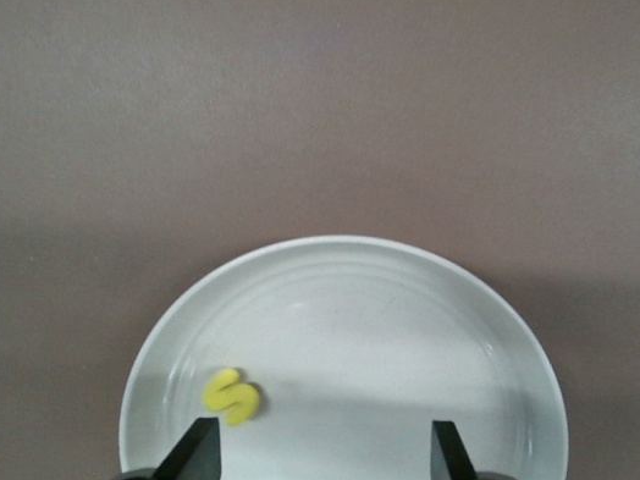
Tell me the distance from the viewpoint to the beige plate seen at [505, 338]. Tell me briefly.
I'd say 207 mm.
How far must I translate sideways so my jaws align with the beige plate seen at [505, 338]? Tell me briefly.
Close to 75 mm to the right.
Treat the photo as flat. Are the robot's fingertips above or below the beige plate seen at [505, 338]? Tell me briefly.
In the photo, the robot's fingertips are below the beige plate seen at [505, 338].
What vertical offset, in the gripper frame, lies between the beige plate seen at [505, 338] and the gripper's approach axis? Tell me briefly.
Offset is 23 mm up.
